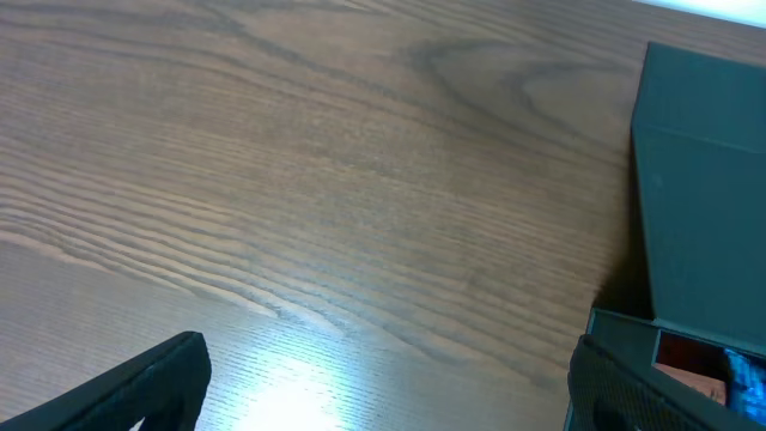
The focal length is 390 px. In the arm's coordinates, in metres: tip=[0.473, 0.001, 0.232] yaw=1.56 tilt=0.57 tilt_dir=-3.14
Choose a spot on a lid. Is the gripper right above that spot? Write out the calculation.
Lid: at (700, 105)
Going straight down, the gripper lands at: (387, 288)
Gap right in the image ≈ 0.275 m
Gap up in the image ≈ 0.160 m
Image right, in the arm's axes = (cos(yaw), sin(yaw)) = (cos(1.56), sin(1.56)) = (0.011, 1.000)
Image up, in the arm's axes = (-sin(yaw), cos(yaw)) = (-1.000, 0.011)
Move = gap right × image right + gap up × image up = 0.275 × (0.011, 1.000) + 0.160 × (-1.000, 0.011) = (-0.157, 0.277) m
New position = tip + move = (0.473, 0.001) + (-0.157, 0.277) = (0.316, 0.278) m
Length of the move = √((-0.157)² + 0.277²) = 0.318 m
Lined up (within 0.02 m)? 0.318 ≥ 0.02, so no
